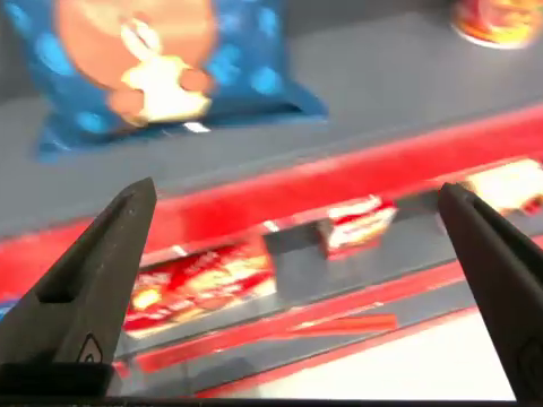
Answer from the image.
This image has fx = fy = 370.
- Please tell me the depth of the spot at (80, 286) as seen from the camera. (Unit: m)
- 0.081 metres
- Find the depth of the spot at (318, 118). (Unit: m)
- 0.281 metres
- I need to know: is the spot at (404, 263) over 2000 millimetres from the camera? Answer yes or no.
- no
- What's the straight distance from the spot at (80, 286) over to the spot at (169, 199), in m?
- 0.180 metres
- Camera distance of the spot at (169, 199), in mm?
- 258 millimetres
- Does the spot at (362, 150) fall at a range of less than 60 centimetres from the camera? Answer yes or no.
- yes
